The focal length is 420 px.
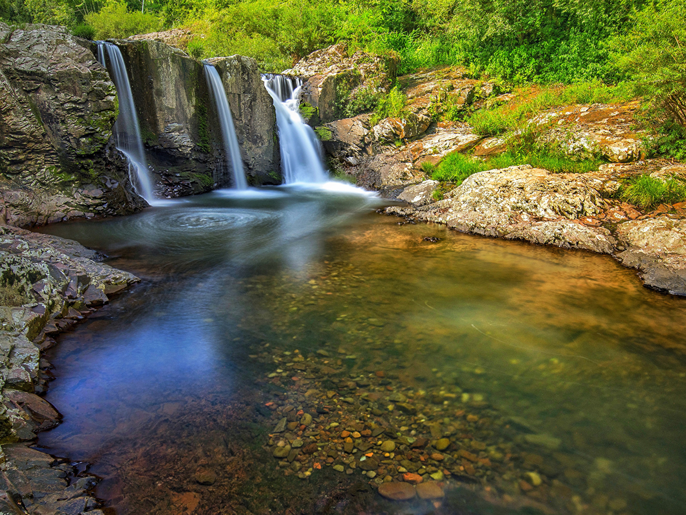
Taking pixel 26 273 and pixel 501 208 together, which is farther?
pixel 501 208

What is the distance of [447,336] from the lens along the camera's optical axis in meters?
4.45

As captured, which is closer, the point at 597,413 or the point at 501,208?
the point at 597,413

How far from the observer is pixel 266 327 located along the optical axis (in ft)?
15.8

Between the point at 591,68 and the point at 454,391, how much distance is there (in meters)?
14.1

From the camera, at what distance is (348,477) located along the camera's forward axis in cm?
272

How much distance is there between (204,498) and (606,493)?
2.50 m

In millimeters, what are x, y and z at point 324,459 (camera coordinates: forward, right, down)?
(2875, -112, 1376)

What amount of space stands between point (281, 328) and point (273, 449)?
1864 millimetres

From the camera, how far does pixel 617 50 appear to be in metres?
12.1

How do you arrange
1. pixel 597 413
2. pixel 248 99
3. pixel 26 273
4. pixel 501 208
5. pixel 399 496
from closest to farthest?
1. pixel 399 496
2. pixel 597 413
3. pixel 26 273
4. pixel 501 208
5. pixel 248 99

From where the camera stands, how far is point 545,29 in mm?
14579

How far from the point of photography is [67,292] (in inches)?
202

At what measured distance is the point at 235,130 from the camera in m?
13.8

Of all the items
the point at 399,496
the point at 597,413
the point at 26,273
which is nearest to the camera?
the point at 399,496

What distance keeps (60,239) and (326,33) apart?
14.4 meters

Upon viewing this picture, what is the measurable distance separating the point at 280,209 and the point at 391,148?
488cm

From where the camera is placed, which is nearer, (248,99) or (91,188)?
(91,188)

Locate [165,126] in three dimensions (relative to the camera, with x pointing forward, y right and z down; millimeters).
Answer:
(12319, -4929, -3688)

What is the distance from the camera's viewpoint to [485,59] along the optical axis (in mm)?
15715

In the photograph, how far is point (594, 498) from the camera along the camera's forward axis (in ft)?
8.08

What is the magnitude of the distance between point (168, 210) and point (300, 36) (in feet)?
35.2

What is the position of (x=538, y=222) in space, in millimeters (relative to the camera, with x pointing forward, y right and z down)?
(7986, 3912, -688)
